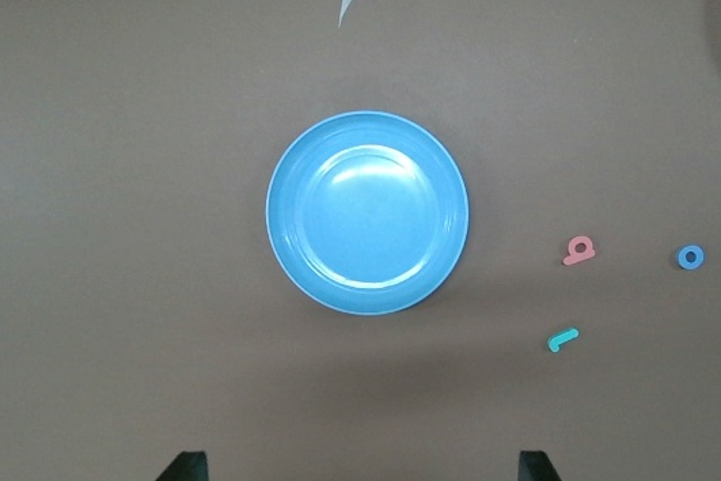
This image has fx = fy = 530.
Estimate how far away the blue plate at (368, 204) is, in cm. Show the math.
True span ≈ 19.9 cm
Opposite edges: (367, 112), (367, 314)
Span in the image = 314 − 112 = 202 px
Distance from the camera = focal length × true span ÷ span in the image = 530 × 19.9 ÷ 202 = 52.2 cm
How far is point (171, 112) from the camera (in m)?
0.528
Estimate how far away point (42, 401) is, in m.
0.578
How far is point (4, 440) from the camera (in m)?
0.587
